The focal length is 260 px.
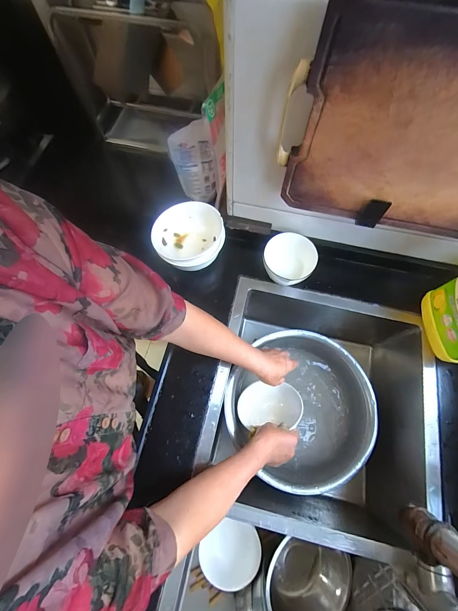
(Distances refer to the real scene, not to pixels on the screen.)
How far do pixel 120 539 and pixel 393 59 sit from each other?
0.558 meters

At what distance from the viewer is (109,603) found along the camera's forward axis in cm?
23.7

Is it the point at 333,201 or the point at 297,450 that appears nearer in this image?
the point at 333,201

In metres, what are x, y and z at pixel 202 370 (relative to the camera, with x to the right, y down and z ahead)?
(-0.053, 0.128, 0.518)

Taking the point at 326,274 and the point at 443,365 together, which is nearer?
the point at 443,365

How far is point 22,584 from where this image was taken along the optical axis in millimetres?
176

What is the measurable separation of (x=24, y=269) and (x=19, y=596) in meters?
0.225

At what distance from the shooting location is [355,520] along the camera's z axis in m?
0.558

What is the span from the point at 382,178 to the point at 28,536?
0.541 metres

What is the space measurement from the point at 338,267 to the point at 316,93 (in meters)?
0.408

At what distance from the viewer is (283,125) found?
0.349 metres

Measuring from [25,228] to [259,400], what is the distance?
23.41 inches

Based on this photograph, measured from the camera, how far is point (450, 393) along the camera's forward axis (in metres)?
0.500

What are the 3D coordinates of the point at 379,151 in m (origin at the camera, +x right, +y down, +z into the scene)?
(0.198, -0.202, 0.342)

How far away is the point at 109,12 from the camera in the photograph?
49.6 cm

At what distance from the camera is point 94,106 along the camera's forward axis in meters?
0.727

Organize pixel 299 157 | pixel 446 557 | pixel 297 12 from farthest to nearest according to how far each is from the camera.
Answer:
pixel 299 157 > pixel 297 12 > pixel 446 557

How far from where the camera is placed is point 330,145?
349 mm

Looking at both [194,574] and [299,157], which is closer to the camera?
[299,157]

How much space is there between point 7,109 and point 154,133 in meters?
0.379

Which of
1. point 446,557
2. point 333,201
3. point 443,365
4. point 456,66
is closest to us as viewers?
point 446,557

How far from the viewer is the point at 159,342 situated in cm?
129.0

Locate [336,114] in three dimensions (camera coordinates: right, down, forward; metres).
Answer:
(0.129, -0.229, 0.313)
